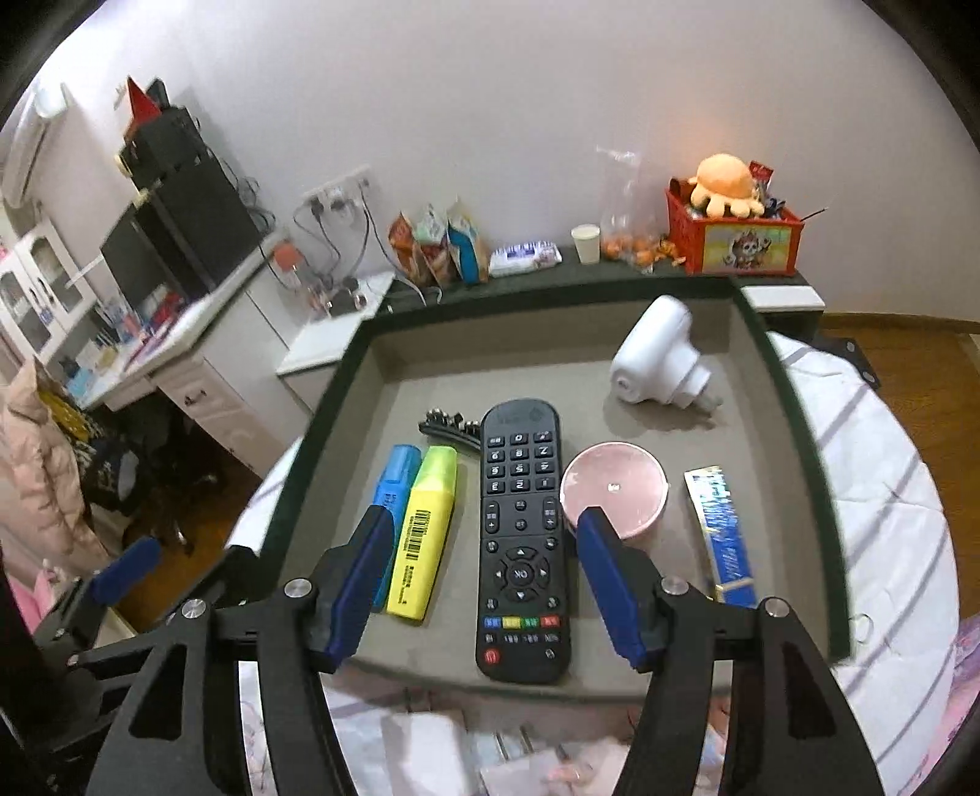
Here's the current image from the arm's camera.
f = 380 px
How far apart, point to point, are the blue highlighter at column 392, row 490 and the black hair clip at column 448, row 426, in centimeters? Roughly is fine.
I'd say 5 cm.
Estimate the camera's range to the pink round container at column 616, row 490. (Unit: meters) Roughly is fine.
0.14 m or so.
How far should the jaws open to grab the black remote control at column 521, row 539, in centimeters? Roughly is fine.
Something like 4 cm.
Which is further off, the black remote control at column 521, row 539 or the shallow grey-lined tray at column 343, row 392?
Looks like the shallow grey-lined tray.
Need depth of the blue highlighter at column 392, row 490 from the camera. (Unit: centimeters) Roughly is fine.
Approximately 22 cm.
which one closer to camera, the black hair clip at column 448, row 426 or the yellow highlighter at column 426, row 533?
That would be the yellow highlighter.
